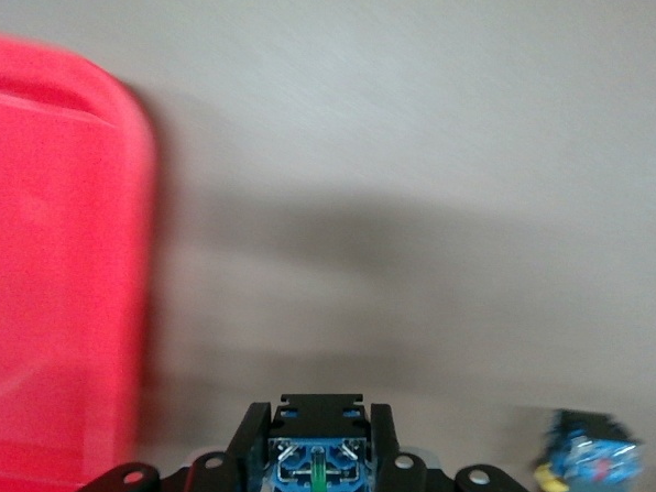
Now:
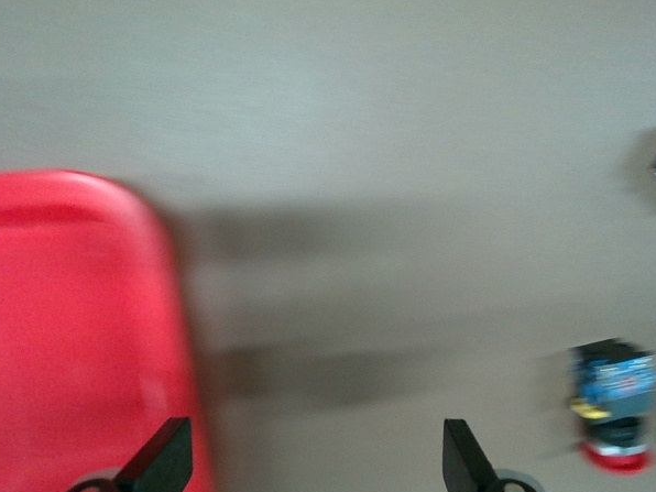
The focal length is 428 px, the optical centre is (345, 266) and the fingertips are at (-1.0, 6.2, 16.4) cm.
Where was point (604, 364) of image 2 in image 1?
[580, 436]
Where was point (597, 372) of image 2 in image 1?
[572, 443]
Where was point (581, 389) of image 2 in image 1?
[550, 454]
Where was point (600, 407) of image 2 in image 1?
[562, 480]
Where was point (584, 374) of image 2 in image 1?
[557, 440]
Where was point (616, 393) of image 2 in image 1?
[584, 472]
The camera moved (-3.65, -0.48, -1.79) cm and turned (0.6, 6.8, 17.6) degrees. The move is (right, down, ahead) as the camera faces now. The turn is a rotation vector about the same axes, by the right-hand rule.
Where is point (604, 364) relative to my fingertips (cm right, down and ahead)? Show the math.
In image 1: (580, 436)
Lens distortion: small
With the camera's turn undone = (580, 436) rotated by (-0.6, -6.8, -17.6) degrees = (557, 363)
Disparity in x = 557 - 604 = -47 px
Pixels from centre = 557 - 345 = 212 px
Depth = (focal length * move right - pixels from centre * move ahead) / disparity = (428 * (-3.65) - 212 * (-1.79)) / (-47) = (-1562.2 - (-379.48)) / (-47) = -1182.72 / (-47) = 25.2 cm
Right of the camera: about 15.5 cm
Down from the camera: about 5.8 cm
From the fingertips = (right, down, depth) - fingertips = (15.5, 5.8, 25.2) - (-1.0, 6.2, 16.4) = (16.5, -0.4, 8.8) cm
Between the fingers? no
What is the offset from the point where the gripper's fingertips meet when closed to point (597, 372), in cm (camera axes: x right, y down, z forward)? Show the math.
In image 1: (572, 443)
Lens distortion: small
With the camera's turn undone = (572, 443) rotated by (-0.6, -6.8, -17.6) degrees = (552, 372)
Disparity in x = 552 - 597 = -45 px
Pixels from centre = 552 - 345 = 207 px
Depth = (focal length * move right - pixels from centre * move ahead) / disparity = (428 * (-3.65) - 207 * (-1.79)) / (-45) = (-1562.2 - (-370.53)) / (-45) = -1191.67 / (-45) = 26.5 cm
Right of the camera: about 15.8 cm
Down from the camera: about 6.6 cm
From the fingertips = (right, down, depth) - fingertips = (15.8, 6.6, 26.5) - (-1.0, 6.2, 16.4) = (16.8, 0.4, 10.1) cm
Between the fingers? no
